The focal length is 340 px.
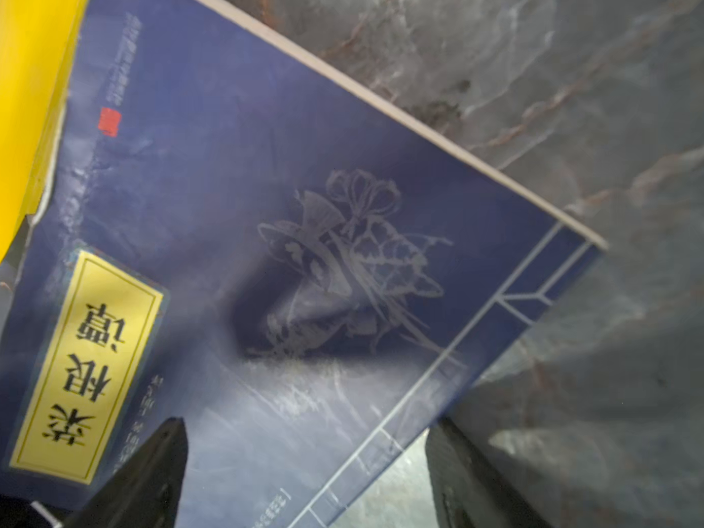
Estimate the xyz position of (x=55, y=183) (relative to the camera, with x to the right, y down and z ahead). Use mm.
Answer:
(-78, -20, 79)

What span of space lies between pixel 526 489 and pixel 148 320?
108 mm

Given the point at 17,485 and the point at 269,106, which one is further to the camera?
the point at 17,485

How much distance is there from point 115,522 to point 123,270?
0.187 ft

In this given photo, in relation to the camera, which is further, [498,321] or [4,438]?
[4,438]

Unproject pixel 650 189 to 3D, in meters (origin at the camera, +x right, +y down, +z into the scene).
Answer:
(0.054, -0.013, 0.070)

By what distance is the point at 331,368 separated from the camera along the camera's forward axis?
0.298 ft

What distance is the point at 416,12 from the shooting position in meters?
0.08

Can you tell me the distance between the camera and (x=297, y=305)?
88mm

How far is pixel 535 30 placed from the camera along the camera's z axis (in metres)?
0.07

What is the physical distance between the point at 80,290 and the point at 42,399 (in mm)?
44

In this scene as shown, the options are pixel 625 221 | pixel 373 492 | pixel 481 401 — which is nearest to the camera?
pixel 625 221

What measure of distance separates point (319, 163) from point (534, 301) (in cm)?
5.2

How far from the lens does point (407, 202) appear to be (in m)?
0.07

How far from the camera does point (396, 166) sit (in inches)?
2.87

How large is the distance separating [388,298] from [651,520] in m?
0.07

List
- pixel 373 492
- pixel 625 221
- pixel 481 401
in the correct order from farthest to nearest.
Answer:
pixel 373 492, pixel 481 401, pixel 625 221

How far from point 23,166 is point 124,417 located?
0.23 m

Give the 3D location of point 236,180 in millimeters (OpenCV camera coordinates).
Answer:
(-28, -19, 79)

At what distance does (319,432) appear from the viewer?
0.10 metres

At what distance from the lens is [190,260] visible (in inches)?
3.47

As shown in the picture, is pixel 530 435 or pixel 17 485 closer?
pixel 530 435

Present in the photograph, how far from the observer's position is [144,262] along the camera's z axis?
9.0 cm
